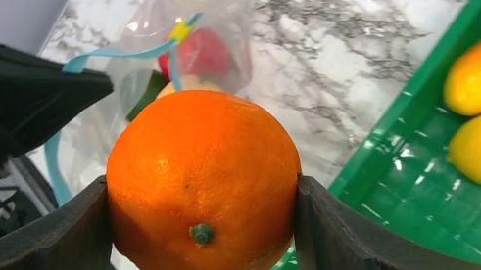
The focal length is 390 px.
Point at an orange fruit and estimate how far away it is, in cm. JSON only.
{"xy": [204, 167], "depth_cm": 11.5}
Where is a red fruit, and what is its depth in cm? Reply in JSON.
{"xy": [202, 53], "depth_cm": 42.5}
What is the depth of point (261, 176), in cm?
12.0
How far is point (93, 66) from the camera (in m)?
0.305
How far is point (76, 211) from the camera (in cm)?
10.4
